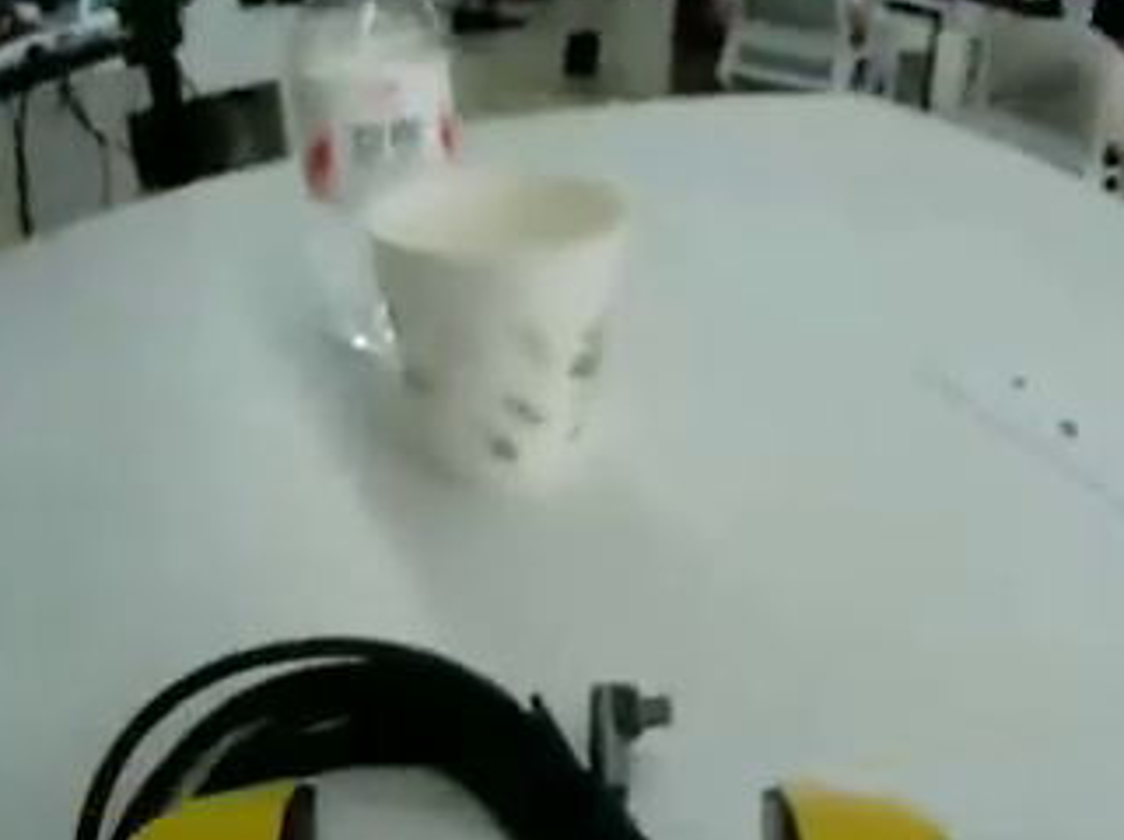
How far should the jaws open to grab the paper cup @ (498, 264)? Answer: 5.6 centimetres
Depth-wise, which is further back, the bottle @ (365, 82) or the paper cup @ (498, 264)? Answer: the bottle
